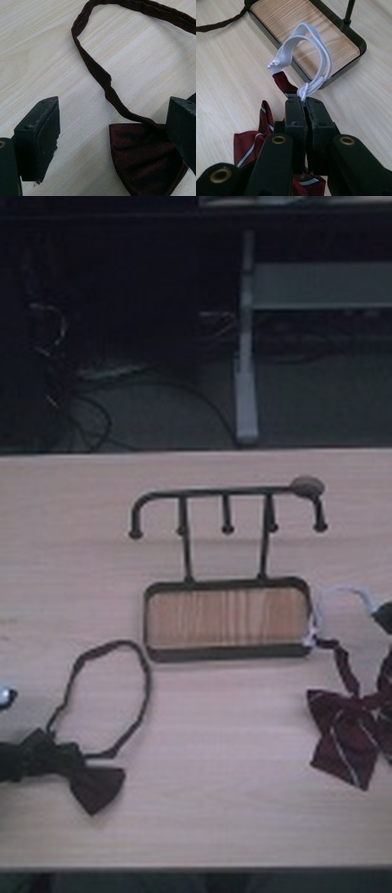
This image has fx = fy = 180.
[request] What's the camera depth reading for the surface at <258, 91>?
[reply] about 27.5 cm
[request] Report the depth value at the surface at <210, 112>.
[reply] about 26.8 cm
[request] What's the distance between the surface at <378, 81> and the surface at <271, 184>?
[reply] about 26.2 cm
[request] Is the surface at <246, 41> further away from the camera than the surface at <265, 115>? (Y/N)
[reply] Y
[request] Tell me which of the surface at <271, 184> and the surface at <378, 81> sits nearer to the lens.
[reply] the surface at <271, 184>
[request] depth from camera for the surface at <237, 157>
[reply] about 24.3 cm
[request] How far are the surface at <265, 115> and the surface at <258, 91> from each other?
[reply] about 4.3 cm
